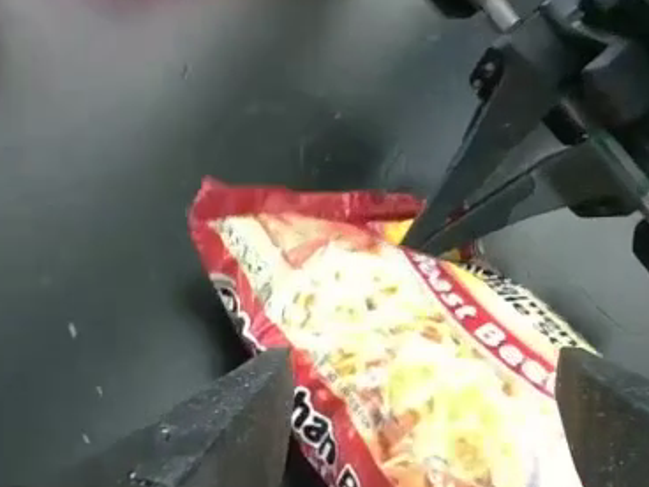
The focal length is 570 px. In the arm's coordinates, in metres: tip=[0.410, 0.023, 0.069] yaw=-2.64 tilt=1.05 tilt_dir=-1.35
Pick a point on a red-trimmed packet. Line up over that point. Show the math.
Red-trimmed packet: pixel (427, 344)
Where the gripper would land: (368, 419)
Offset right in the picture: about 0.014 m
Offset up in the picture: about 0.022 m
Picture right, in the arm's axes = (cos(yaw), sin(yaw)) = (cos(-2.64), sin(-2.64)) = (-0.877, -0.481)
Picture up, in the arm's axes = (-sin(yaw), cos(yaw)) = (0.481, -0.877)
Move = offset right * picture right + offset up * picture up = 0.014 * (-0.877, -0.481) + 0.022 * (0.481, -0.877) = (-0.002, -0.026) m
New position = tip + move = (0.410, 0.023) + (-0.002, -0.026) = (0.408, -0.003) m
Distance to move = sqrt((-0.002)^2 + (-0.026)^2) = 0.026 m
Already lined up (within 0.02 m)? 0.026 >= 0.02, so no
